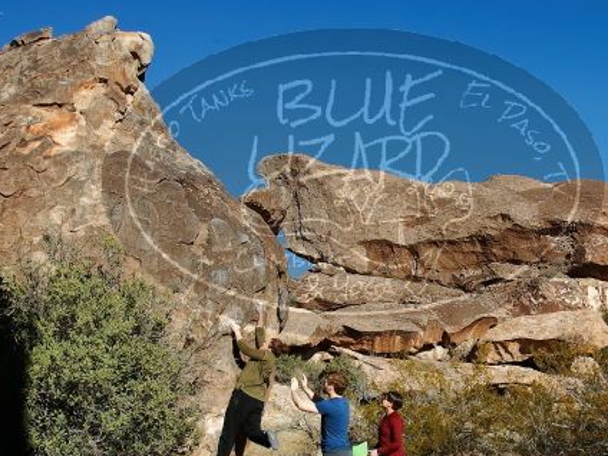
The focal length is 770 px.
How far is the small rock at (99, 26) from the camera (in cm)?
804.3
